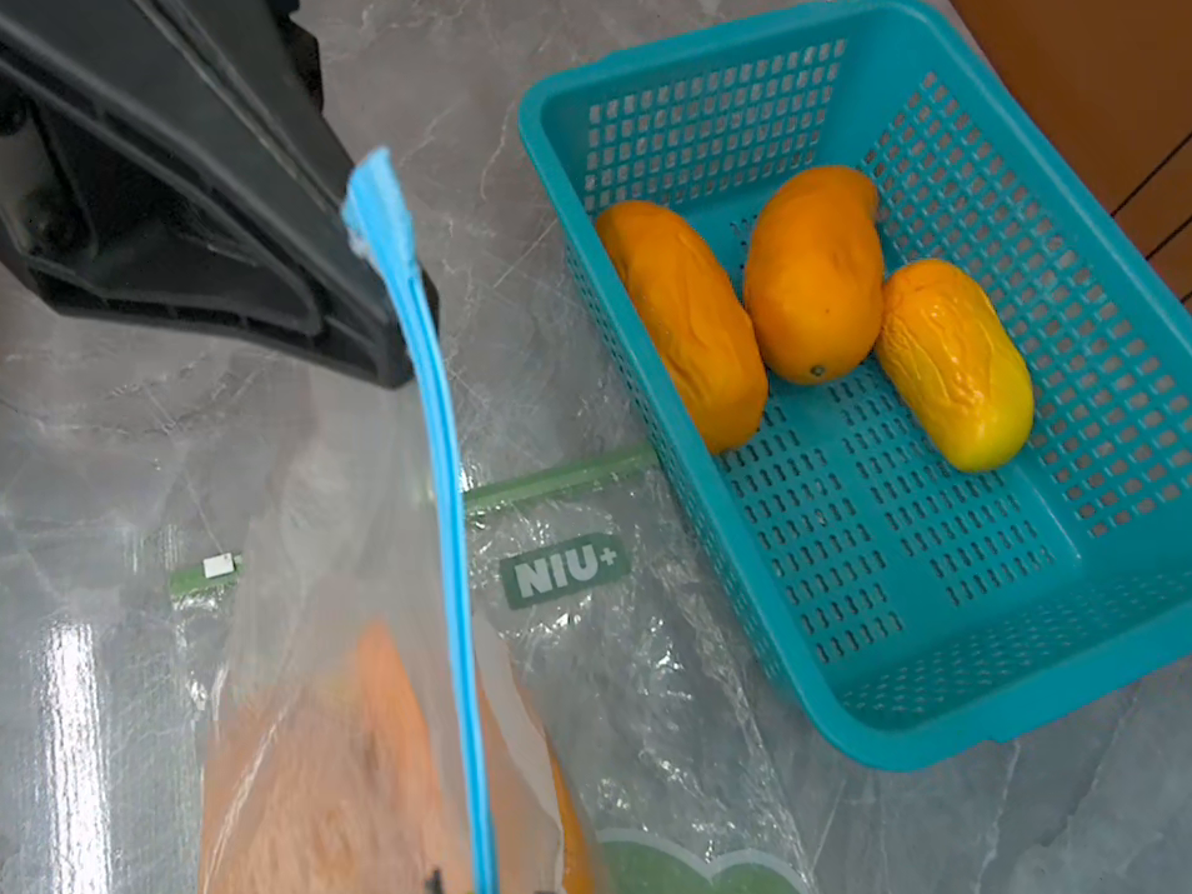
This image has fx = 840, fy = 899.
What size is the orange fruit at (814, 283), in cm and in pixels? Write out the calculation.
Actual size ≈ 12.6 cm
Opposite edges: (814, 168), (814, 383)
Apparent size = 383 - 168 = 215 px
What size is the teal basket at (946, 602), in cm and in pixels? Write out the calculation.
Actual size ≈ 35.6 cm
Opposite edges: (761, 17), (1104, 693)
Apparent size = √((1104 - 761)² + (693 - 17)²) = 758 px
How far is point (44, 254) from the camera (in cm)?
13.9
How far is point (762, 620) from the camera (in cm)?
32.9
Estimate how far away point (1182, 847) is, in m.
0.403
